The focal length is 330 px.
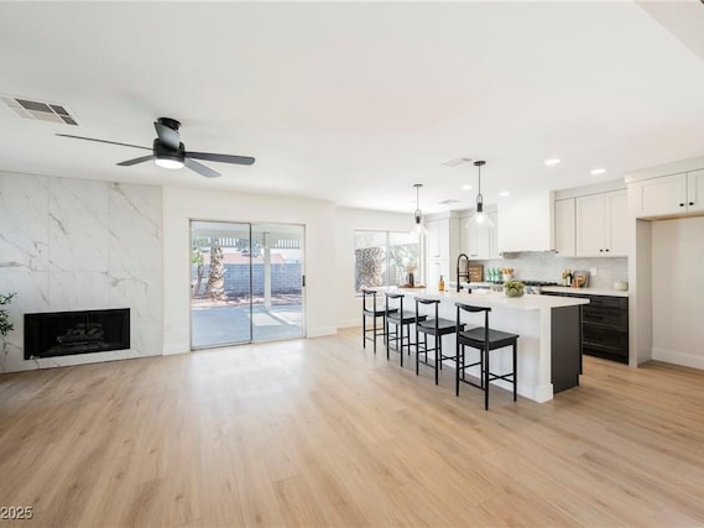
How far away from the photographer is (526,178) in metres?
4.50

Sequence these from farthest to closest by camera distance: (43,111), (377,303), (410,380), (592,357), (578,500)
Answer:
1. (377,303)
2. (592,357)
3. (410,380)
4. (43,111)
5. (578,500)

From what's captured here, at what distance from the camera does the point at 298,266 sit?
240 inches

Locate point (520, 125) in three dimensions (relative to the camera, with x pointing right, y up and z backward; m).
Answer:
(1.44, 1.19, -2.75)

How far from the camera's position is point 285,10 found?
1526 millimetres

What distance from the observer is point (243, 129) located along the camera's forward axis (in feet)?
9.55

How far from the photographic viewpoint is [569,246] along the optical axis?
514 centimetres

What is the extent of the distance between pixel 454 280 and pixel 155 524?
21.3 ft

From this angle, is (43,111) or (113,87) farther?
(43,111)

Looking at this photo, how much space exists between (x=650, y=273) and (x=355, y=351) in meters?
4.24

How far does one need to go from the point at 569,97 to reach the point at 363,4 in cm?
169

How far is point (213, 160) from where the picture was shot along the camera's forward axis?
2731 millimetres

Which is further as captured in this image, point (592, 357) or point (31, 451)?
point (592, 357)

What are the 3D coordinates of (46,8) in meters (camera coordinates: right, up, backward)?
(-1.42, 1.19, -1.55)

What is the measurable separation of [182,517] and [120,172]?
416 centimetres

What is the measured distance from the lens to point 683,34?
1699mm

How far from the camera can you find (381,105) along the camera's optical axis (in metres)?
2.44

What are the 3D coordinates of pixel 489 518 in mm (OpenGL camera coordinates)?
(739, -1367, -1729)

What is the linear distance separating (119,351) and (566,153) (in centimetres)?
641

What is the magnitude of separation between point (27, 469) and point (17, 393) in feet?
6.38

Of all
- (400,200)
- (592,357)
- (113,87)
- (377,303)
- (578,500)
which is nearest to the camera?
(578,500)

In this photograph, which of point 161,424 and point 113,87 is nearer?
point 113,87

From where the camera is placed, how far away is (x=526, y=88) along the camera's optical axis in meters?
2.16
